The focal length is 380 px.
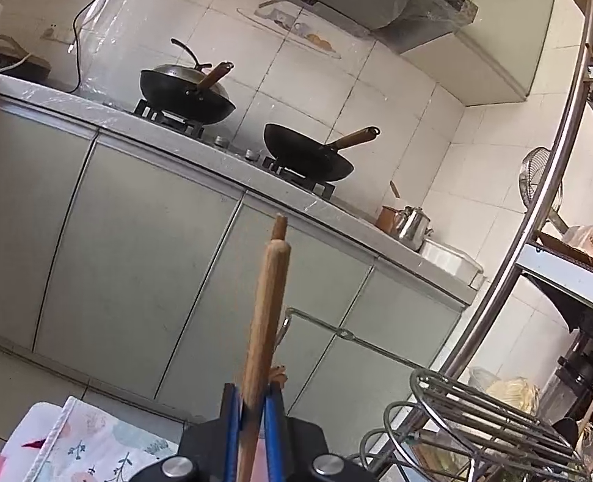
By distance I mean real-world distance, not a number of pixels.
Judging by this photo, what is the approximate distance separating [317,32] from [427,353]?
4.181 feet

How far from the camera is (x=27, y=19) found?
106.6 centimetres

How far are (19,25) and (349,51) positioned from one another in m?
1.39

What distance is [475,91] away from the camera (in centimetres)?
140.1

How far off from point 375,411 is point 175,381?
66.2 centimetres

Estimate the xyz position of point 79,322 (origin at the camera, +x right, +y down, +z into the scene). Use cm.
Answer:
(-58.2, 20.4, 87.2)

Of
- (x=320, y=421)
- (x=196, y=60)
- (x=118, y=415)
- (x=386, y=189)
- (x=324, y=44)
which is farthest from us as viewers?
(x=386, y=189)

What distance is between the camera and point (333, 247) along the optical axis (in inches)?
38.52

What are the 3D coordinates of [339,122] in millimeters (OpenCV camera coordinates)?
(180, -486, 1481)

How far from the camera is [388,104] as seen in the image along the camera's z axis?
4.939 ft

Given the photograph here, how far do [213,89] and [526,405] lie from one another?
103.8 cm

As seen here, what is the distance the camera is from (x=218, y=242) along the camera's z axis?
2.989ft

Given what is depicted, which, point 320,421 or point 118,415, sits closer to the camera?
point 118,415

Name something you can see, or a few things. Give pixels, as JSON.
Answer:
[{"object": "wire rack", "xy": [469, 423]}, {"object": "stove counter", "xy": [195, 129]}]

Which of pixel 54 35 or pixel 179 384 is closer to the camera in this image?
pixel 179 384

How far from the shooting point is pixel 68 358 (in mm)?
889

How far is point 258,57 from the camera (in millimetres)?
1356

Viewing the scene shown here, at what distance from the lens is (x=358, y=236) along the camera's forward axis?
978mm
